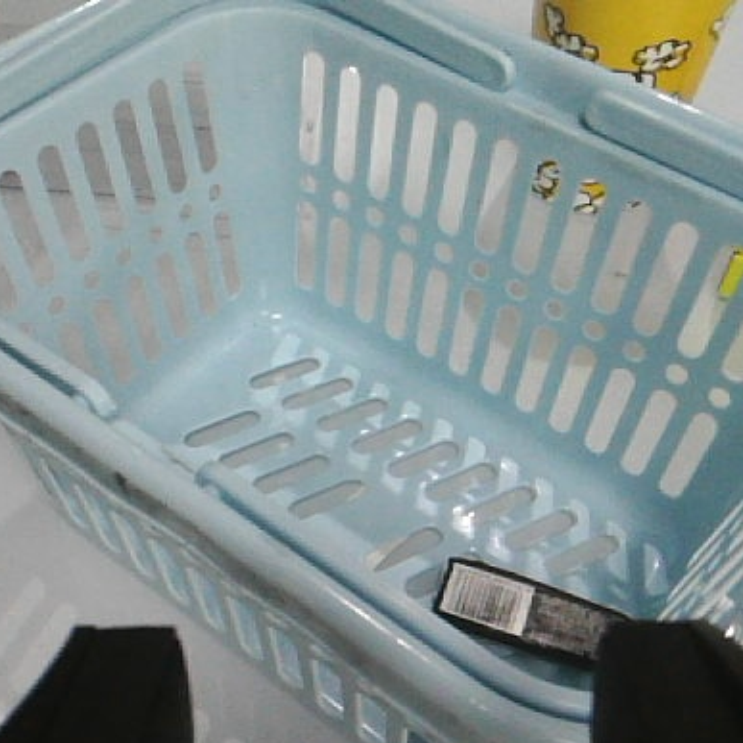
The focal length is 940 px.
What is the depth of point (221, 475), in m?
0.23
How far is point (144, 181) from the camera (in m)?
0.40
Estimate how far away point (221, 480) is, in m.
0.23
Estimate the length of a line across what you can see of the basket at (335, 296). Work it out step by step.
Physical span ≈ 25.5 cm
Edge pixels: (198, 617), (535, 47)
Span in the image = √((535 - 198)² + (617 - 47)²) = 662 px
